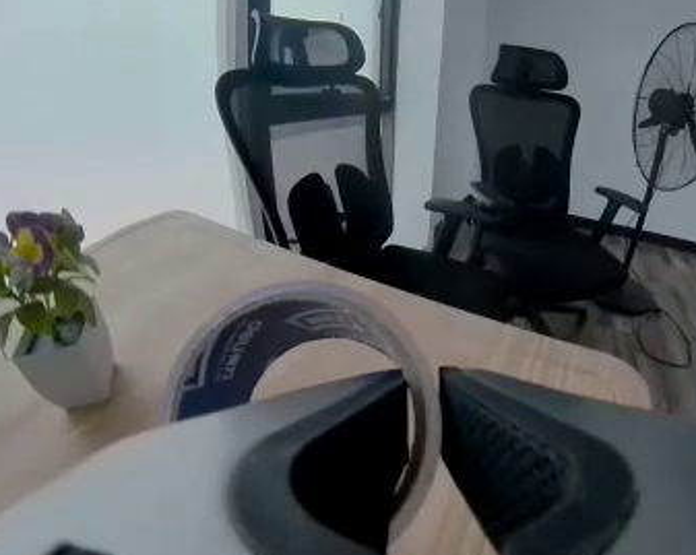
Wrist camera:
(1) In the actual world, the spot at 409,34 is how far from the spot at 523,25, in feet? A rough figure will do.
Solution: 4
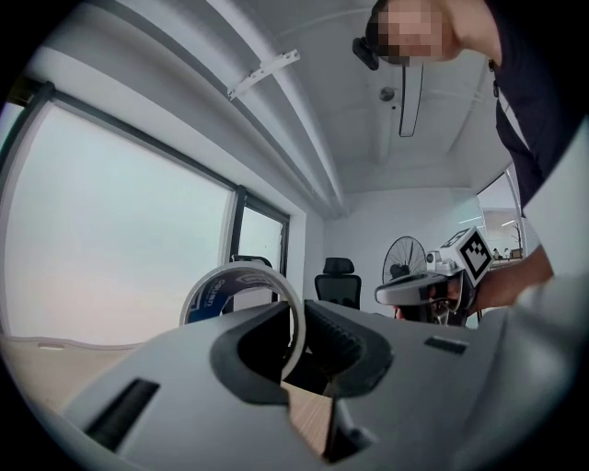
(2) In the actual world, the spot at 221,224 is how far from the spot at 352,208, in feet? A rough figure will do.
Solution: 8
